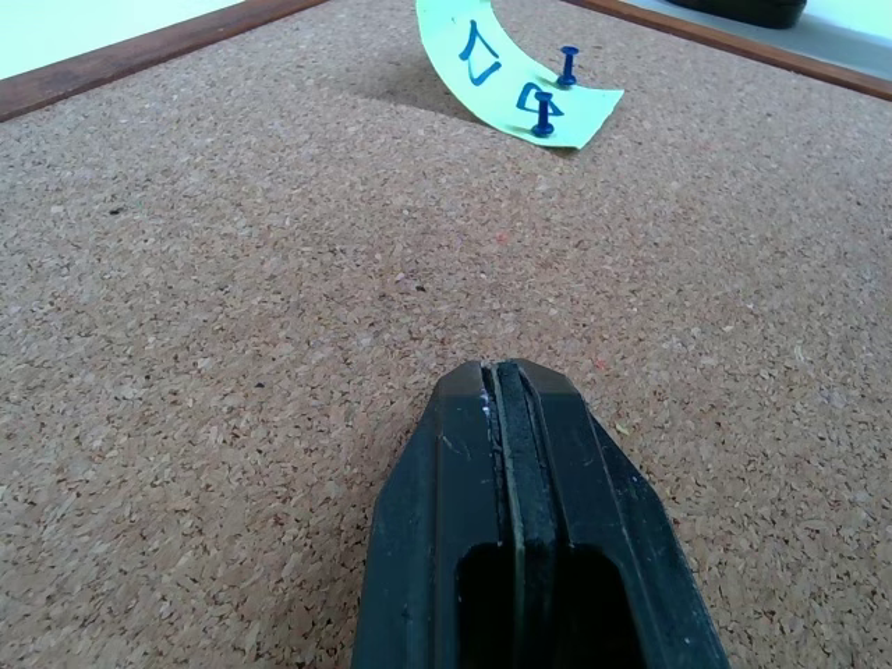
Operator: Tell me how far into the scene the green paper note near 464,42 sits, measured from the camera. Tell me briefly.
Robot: I'd say 193 mm.
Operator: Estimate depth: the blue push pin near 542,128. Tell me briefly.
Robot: The camera is 182 mm from the blue push pin near 542,128.
